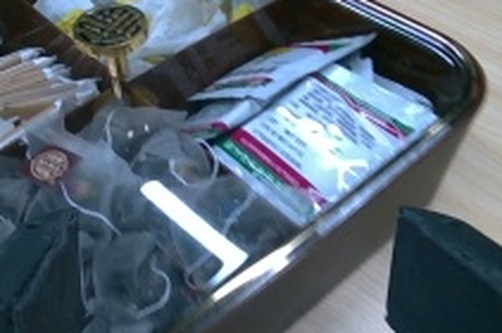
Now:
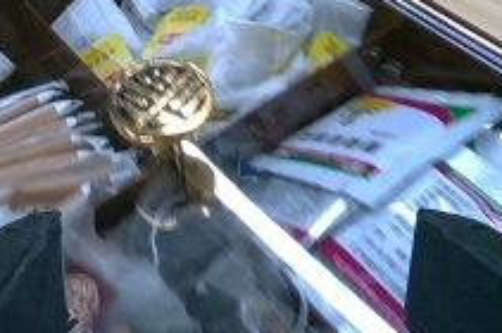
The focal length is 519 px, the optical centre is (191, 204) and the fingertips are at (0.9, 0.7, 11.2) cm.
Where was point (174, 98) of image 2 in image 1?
[118, 26]
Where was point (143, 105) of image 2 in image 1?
[97, 31]
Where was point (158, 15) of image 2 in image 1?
out of view
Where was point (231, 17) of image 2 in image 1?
out of view
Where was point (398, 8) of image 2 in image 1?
out of view
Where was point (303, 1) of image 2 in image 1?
out of view
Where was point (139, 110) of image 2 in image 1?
[93, 34]
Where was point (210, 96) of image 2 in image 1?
[145, 24]
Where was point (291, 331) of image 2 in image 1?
[206, 178]
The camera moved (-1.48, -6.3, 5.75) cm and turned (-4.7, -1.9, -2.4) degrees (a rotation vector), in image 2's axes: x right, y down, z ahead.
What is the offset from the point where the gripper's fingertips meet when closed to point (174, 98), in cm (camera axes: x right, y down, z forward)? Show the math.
Match in image 1: (118, 26)
Lens distortion: small
Corrected for the turn = (118, 26) rotated by (4.7, 1.9, 2.4) degrees = (142, -25)
Parallax in y = -25 - 98 = -123 px
Pixels from centre = -25 - 204 = -229 px
Depth = (focal length * move down - pixels from centre * move ahead) / parallax = (519 * (-6.3) - (-229) * 5.75) / (-123) = (-3269.7 - (-1316.75)) / (-123) = -1952.95 / (-123) = 15.9 cm
Right of the camera = (x - centre x) * depth / focal length = (174 - 191) * 15.9 / 519 = -0.5 cm
Down from the camera = (y - centre y) * depth / focal length = (98 - 204) * 15.9 / 519 = -3.2 cm
From the fingertips = (right, down, depth) - fingertips = (-0.5, -3.2, 15.9) - (0.9, 0.7, 11.2) = (-1.4, -3.9, 4.7) cm
Would closing now pinch that exact spot? no
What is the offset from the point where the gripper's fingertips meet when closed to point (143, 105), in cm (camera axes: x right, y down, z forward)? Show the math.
Match in image 1: (97, 31)
Lens distortion: small
Corrected for the turn = (97, 31) rotated by (4.7, 1.9, 2.4) degrees = (120, -20)
Parallax in y = -20 - 105 = -125 px
Pixels from centre = -20 - 204 = -224 px
Depth = (focal length * move down - pixels from centre * move ahead) / parallax = (519 * (-6.3) - (-224) * 5.75) / (-125) = (-3269.7 - (-1288)) / (-125) = -1981.7 / (-125) = 15.9 cm
Right of the camera = (x - centre x) * depth / focal length = (143 - 191) * 15.9 / 519 = -1.5 cm
Down from the camera = (y - centre y) * depth / focal length = (105 - 204) * 15.9 / 519 = -3.0 cm
From the fingertips = (right, down, depth) - fingertips = (-1.5, -3.0, 15.9) - (0.9, 0.7, 11.2) = (-2.4, -3.7, 4.7) cm
Would closing now pinch that exact spot? no
